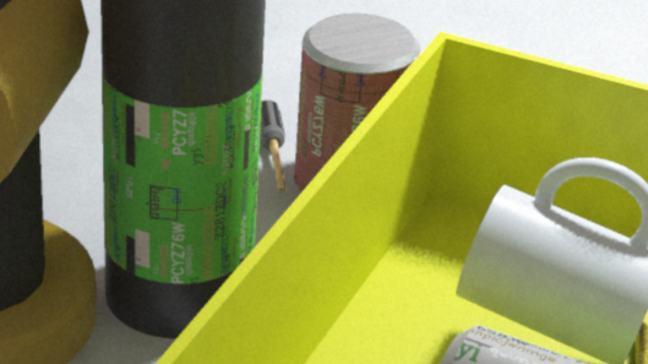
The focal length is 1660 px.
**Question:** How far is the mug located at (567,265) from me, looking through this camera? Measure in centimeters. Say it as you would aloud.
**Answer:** eighty-nine centimetres

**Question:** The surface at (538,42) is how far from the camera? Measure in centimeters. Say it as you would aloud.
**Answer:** one hundred twenty-eight centimetres

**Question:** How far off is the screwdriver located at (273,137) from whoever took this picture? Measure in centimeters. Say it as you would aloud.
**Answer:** one hundred twelve centimetres

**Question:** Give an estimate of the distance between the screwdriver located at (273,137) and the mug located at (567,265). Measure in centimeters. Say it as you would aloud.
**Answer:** twenty-nine centimetres

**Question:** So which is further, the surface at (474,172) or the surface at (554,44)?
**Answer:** the surface at (554,44)

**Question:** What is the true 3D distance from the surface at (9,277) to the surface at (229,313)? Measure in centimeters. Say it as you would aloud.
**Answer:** sixteen centimetres

